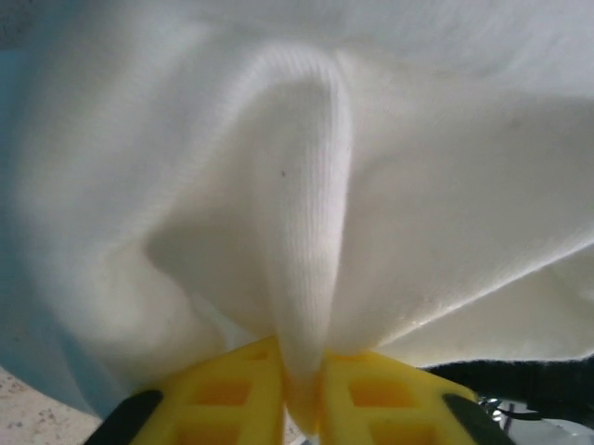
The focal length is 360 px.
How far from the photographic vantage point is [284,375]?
0.078m

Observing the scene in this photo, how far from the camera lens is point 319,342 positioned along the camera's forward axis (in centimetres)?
7.7

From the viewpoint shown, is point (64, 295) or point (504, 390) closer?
point (64, 295)

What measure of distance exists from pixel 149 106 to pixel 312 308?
53 millimetres

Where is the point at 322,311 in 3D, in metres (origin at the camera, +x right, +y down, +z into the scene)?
(0.005, 0.019, 0.077)

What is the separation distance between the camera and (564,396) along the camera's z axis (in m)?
0.317

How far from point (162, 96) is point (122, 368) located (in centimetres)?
5.6

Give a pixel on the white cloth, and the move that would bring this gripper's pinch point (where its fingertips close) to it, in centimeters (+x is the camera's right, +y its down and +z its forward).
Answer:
[298,214], offset (-0.1, -3.6, -2.0)

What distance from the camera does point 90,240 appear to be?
0.235ft

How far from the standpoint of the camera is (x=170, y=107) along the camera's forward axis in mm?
73

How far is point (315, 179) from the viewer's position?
0.236ft

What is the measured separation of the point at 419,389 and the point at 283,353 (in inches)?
1.08

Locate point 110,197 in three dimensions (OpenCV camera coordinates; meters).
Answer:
(-0.038, -0.005, 0.073)

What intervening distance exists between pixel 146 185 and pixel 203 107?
0.79 inches

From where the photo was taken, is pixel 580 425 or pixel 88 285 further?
pixel 580 425

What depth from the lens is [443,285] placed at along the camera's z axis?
86 mm

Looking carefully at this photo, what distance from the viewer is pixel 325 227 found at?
74mm

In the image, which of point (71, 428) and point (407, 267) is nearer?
point (407, 267)
